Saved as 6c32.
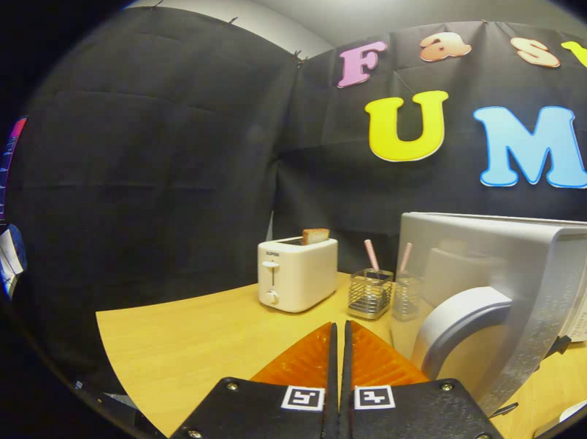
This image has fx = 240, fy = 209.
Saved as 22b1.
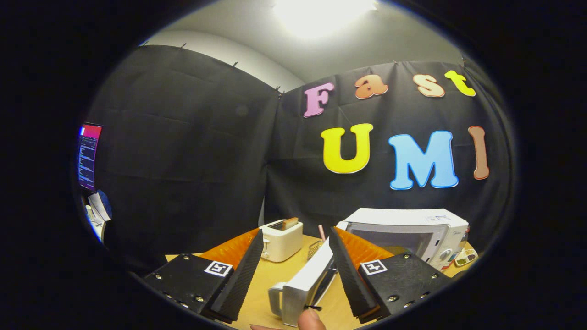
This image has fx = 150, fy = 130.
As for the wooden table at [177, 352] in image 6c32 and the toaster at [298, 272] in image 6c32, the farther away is the toaster.
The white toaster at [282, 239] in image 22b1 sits 472 mm from the camera.
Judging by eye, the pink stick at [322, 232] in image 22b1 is 560 mm from the camera.
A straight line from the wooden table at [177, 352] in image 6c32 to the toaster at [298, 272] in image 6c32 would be 291 mm long.
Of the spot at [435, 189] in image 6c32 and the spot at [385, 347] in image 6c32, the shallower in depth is the spot at [385, 347] in image 6c32.
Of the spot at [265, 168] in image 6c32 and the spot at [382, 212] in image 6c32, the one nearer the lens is the spot at [382, 212] in image 6c32.
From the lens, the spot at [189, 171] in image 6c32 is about 836 mm away.
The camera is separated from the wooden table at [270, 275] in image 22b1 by 385 mm.
